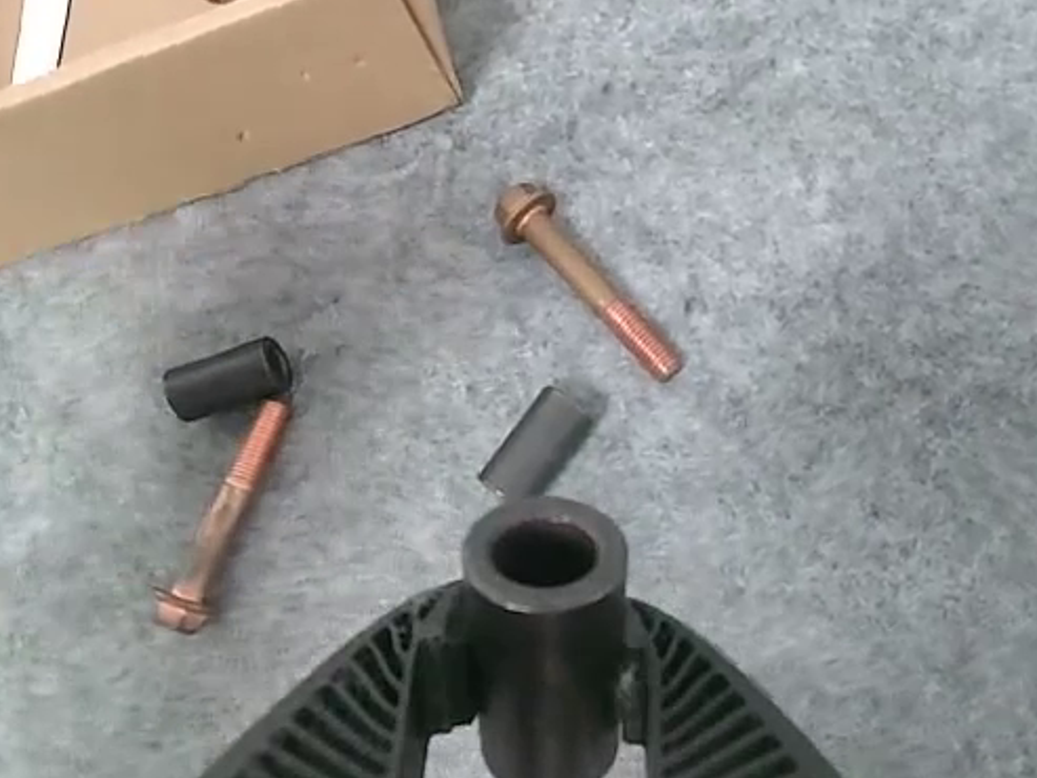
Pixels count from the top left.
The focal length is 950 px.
What is the longest dimension of the sleeve?
0.037 meters

How wide must the gripper open to fit around the sleeve?
0.018 meters

i need the depth for the sleeve
0.290 meters

